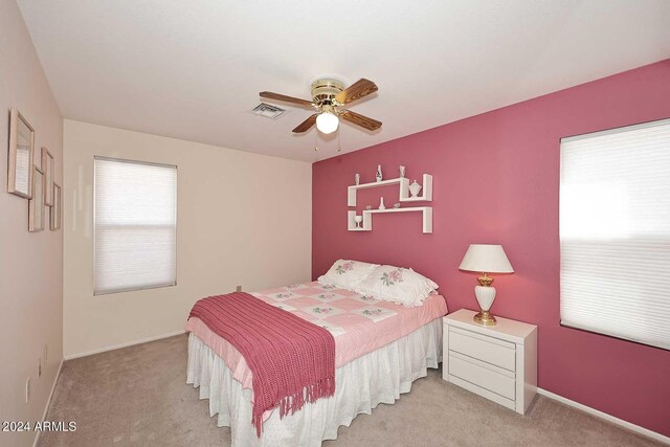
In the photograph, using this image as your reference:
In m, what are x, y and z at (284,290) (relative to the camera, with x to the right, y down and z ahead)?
(-0.57, 0.76, 3.23)

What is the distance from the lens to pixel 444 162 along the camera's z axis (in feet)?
10.5

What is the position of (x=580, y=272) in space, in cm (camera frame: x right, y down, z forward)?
(197, 40, 230)

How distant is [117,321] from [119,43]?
119 inches

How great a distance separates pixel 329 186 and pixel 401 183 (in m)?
1.58

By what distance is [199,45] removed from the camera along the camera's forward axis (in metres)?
1.80

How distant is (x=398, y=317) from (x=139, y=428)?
2108 mm

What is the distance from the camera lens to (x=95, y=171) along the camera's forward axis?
3.23 meters

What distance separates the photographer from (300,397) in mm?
1796

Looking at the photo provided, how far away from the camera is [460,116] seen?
2961 mm

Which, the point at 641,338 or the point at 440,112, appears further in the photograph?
the point at 440,112

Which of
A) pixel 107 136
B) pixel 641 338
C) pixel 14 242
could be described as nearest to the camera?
pixel 14 242

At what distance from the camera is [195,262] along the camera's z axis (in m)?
3.90

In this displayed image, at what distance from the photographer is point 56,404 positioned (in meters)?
2.28

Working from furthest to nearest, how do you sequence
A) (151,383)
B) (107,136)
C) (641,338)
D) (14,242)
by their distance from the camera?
(107,136), (151,383), (641,338), (14,242)

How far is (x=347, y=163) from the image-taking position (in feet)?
14.4

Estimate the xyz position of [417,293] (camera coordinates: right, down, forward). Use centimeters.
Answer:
(84, 72, 293)

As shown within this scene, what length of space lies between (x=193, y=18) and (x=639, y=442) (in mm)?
3871

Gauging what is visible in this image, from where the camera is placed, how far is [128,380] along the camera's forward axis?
2674 mm

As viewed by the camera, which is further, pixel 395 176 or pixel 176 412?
pixel 395 176

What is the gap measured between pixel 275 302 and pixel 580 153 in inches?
115

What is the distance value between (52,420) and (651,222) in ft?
14.8
